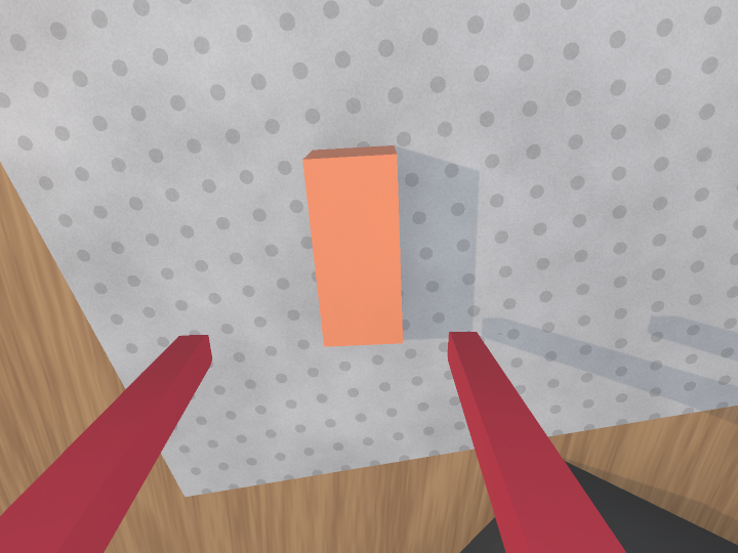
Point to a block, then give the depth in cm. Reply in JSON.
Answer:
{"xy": [356, 244], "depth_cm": 14.3}

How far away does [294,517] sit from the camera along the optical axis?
0.226 metres

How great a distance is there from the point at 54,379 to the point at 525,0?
235 mm

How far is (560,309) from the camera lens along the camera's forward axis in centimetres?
17.6

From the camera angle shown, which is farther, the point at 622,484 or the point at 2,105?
the point at 622,484

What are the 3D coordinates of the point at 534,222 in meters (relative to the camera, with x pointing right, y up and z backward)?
(0.061, 0.020, -0.162)

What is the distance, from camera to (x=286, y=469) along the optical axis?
0.696 feet

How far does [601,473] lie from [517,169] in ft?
0.512

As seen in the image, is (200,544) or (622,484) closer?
(622,484)

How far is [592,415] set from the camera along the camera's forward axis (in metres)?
0.197

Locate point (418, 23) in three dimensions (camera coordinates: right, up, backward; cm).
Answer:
(1.6, 8.0, -13.8)

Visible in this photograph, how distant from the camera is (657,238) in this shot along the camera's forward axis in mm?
164

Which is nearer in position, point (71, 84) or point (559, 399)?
point (71, 84)

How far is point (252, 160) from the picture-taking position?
0.508 ft

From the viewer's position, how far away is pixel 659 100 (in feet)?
0.478

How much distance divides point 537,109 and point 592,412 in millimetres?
134

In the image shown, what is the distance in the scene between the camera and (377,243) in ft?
0.469

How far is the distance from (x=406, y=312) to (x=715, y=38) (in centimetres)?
13.6
